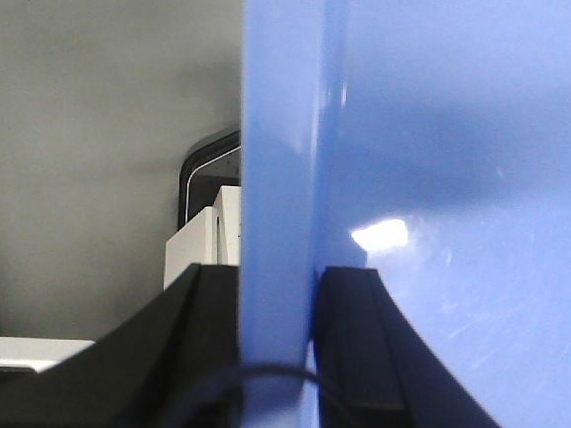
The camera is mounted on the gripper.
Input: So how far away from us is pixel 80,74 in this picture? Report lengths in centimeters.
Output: Roughly 92.3 cm from the viewpoint.
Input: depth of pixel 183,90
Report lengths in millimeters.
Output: I'd say 965 mm.
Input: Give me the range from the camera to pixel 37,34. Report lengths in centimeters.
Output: Depth: 89.0 cm.
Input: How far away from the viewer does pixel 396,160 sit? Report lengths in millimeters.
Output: Approximately 142 mm.
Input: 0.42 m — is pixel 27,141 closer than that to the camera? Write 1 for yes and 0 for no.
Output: 0
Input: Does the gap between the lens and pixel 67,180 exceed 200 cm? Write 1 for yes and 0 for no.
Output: 0
